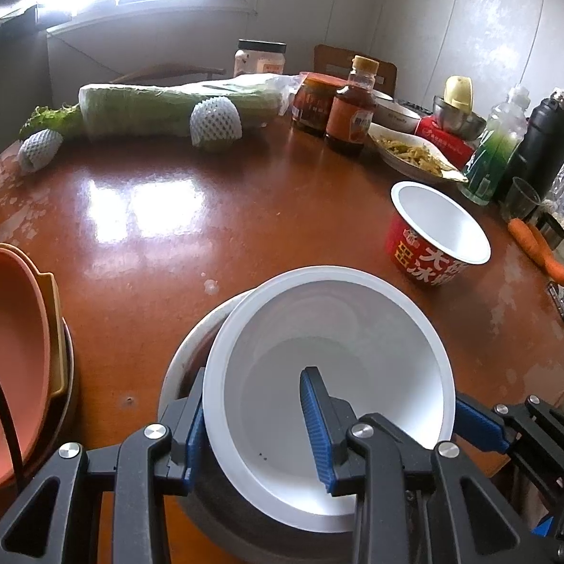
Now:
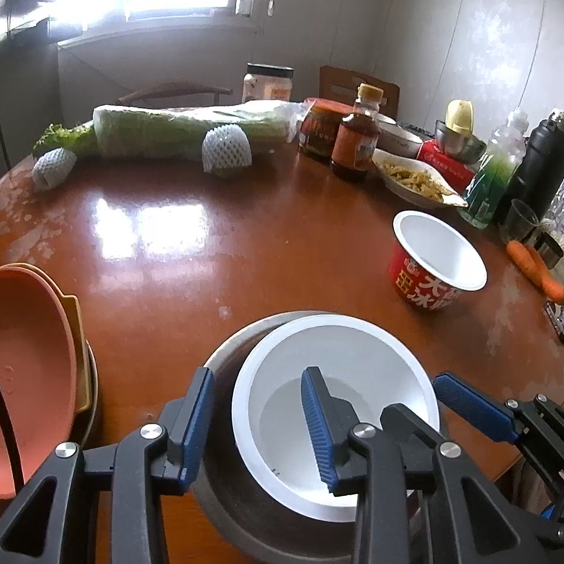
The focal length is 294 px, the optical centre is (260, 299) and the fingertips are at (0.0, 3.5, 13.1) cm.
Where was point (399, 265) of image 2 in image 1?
[398, 237]
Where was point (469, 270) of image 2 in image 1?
[472, 243]
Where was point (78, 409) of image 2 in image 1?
[52, 393]
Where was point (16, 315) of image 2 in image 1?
out of view
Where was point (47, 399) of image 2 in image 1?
[24, 384]
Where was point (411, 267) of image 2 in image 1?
[410, 238]
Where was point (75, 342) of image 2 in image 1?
[49, 320]
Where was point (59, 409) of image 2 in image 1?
[34, 394]
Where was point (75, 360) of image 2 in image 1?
[48, 339]
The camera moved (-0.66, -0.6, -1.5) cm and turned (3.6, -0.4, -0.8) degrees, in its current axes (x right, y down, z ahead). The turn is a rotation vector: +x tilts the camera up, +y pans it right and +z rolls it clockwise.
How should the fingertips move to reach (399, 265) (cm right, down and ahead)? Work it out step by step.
Match in image 1: (398, 237)
Lens distortion: too large to triangulate
Estimated depth ≈ 25.0 cm
Right of the camera ≈ 12.9 cm
Down from the camera ≈ -3.2 cm
Offset = (right, down, depth) - fingertips = (12.9, -3.2, 25.0) - (0.0, 3.5, 13.1) = (12.9, -6.7, 11.9) cm
Between the fingers? no
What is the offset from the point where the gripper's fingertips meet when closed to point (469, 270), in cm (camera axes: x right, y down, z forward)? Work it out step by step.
Match in image 1: (472, 243)
Lens distortion: too large to triangulate
Estimated depth ≈ 24.4 cm
Right of the camera ≈ 21.4 cm
Down from the camera ≈ -3.0 cm
Offset = (right, down, depth) - fingertips = (21.4, -3.0, 24.4) - (0.0, 3.5, 13.1) = (21.4, -6.5, 11.3) cm
Between the fingers? no
